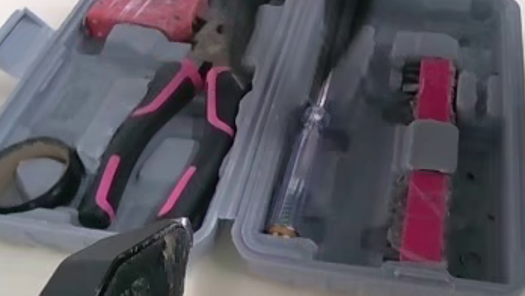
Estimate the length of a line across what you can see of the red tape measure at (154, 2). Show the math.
Real size ≈ 6.1 cm
Edge pixels: (95, 0), (209, 4)
Size in the image = √((209 - 95)² + (4 - 0)²) = 114 px
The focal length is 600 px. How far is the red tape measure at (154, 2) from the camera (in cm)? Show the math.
Distance = focal length · real size / size in the image = 600 · 6.1 / 114 = 32.1 cm
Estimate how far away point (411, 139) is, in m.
0.264
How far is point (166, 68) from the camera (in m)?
0.291
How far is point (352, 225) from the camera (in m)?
0.246
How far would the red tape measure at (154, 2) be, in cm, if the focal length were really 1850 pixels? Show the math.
Distance = focal length · real size / size in the image = 1850 · 6.1 / 114 = 99.0 cm
